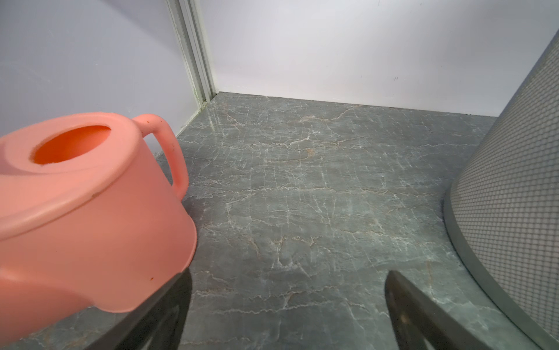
**Question:** Which one's nearer, the surface at (347, 43) or the surface at (110, 209)? Answer in JSON.
**Answer:** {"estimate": "surface at (110, 209)"}

**Question:** Distance of the pink watering can near (84, 212) from the lens? (Unit: centimetres) Answer in JSON.
**Answer:** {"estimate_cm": 9.9}

**Question:** I'm checking: the surface at (512, 114) further than 30 centimeters from the camera? Answer in JSON.
**Answer:** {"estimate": false}

**Question:** Tell me: the surface at (475, 131) or the surface at (197, 96), which is nearer the camera? Answer in JSON.
**Answer:** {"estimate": "surface at (475, 131)"}

**Question:** Tell me the distance between the surface at (110, 209) and the pink watering can near (84, 212). (Unit: centimetres) Answer in JSON.
**Answer:** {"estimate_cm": 1.1}

**Question:** Quick one: depth of the surface at (348, 107)? (Unit: centimetres) Answer in JSON.
**Answer:** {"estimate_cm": 38.7}

**Question:** Estimate how far from the lens the surface at (82, 90) is. (Unit: centimetres) Answer in JSON.
**Answer:** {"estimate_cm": 23.6}

